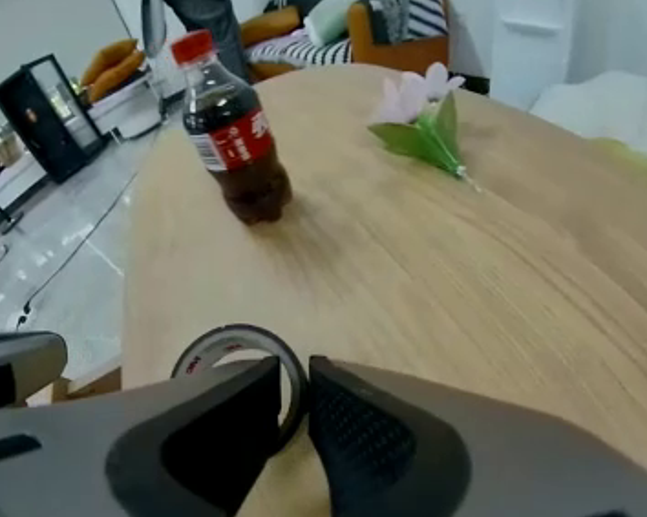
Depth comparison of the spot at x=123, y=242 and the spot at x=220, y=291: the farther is the spot at x=123, y=242.
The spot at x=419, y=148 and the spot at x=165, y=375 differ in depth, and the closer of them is the spot at x=165, y=375.
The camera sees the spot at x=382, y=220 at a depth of nine inches.
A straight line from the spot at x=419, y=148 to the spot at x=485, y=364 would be eight inches long.
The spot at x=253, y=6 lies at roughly seventy-one inches from the camera.
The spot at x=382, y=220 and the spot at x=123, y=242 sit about forty-eight inches from each other.
